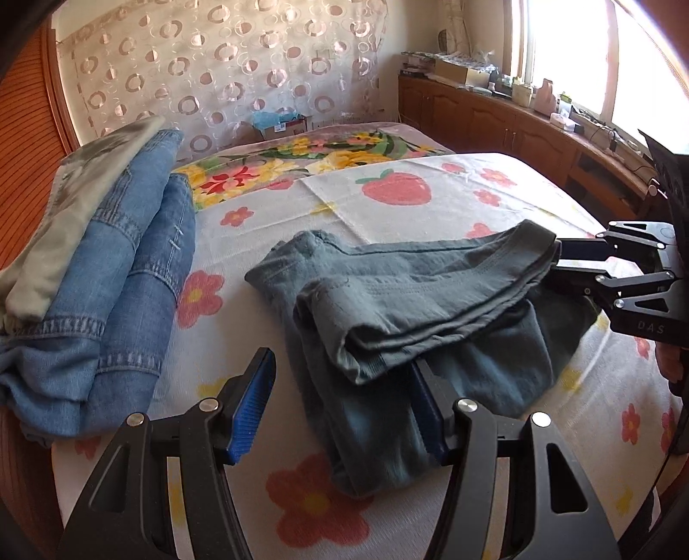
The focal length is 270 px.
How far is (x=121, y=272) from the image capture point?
12.7 cm

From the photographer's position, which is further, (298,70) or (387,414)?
(298,70)

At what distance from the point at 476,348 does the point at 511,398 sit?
1.30 inches

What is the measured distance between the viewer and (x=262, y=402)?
3.80 inches

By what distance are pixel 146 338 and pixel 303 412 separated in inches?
4.07

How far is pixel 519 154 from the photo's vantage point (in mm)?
1035

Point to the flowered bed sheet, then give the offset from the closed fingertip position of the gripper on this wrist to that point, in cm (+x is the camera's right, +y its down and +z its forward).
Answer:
[431,194], offset (9.6, -13.2, 11.5)

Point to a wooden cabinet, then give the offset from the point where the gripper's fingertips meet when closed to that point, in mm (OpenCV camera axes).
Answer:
(495, 121), offset (884, -973, 932)

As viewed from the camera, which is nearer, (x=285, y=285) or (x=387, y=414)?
(x=387, y=414)

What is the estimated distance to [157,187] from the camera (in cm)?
16.9

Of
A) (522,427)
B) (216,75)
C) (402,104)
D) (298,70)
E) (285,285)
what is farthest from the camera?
(402,104)

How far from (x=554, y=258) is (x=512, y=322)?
0.07 meters

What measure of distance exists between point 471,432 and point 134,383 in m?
0.16

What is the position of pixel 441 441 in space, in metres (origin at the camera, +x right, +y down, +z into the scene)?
(0.030, 0.044, 0.064)

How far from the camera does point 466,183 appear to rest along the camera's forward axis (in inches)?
10.31

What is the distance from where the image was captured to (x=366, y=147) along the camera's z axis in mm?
969

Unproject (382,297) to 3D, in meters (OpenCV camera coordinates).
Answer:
(0.021, 0.003, 0.120)

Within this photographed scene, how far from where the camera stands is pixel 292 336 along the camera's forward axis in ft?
0.46

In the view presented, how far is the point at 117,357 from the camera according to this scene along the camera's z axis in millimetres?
106
